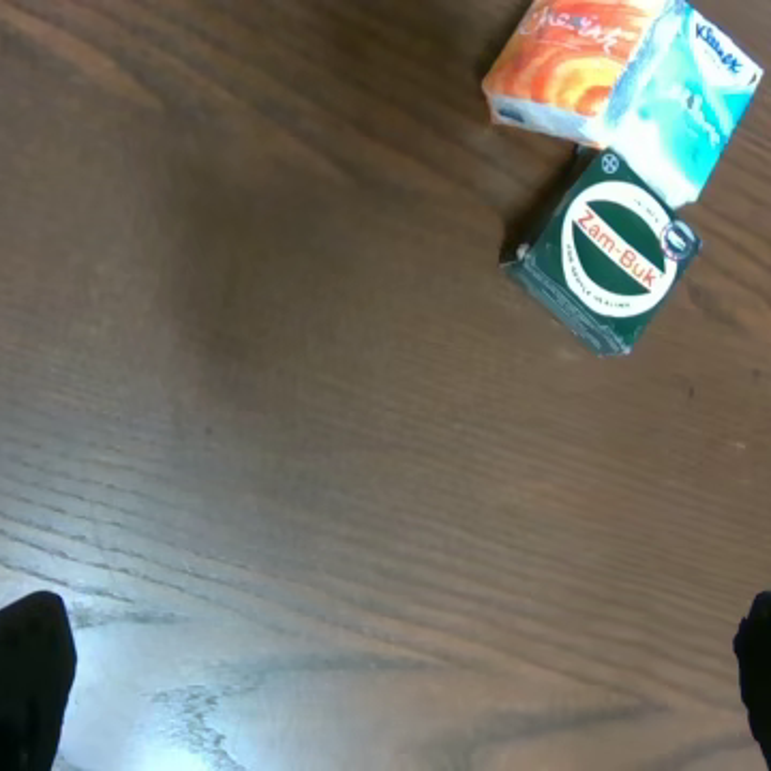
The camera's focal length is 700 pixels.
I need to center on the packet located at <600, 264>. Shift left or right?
right
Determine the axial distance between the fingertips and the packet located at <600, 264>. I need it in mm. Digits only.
207
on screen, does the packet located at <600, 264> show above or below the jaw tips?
above
